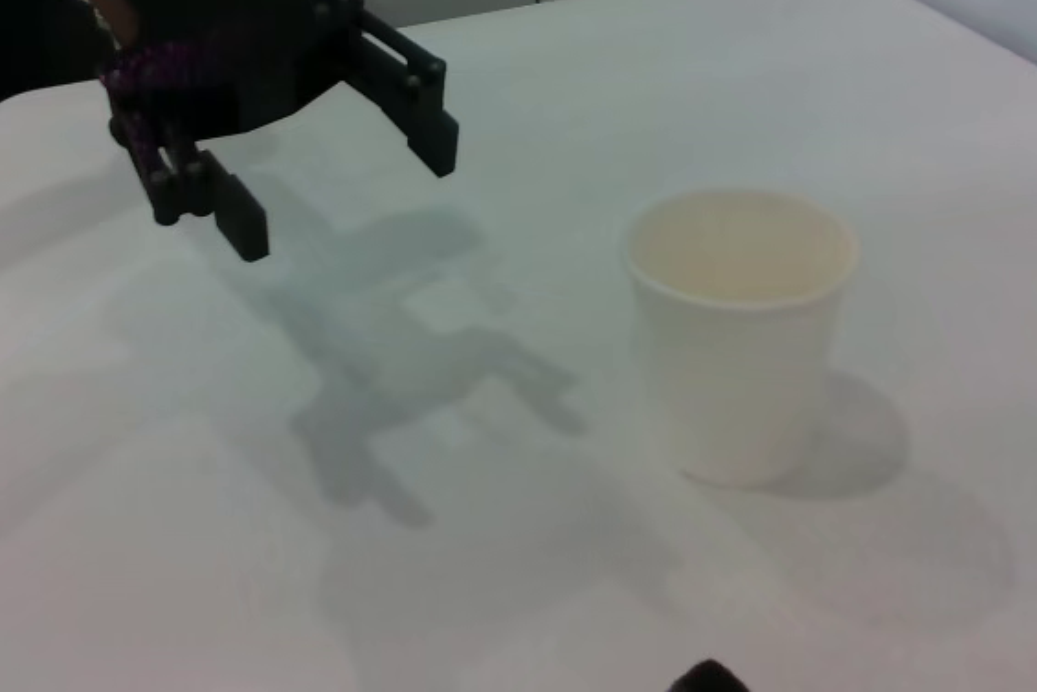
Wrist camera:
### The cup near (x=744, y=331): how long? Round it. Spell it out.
ten centimetres

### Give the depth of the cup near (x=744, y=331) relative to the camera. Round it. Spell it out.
thirty-four centimetres

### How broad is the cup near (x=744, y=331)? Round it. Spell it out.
six centimetres

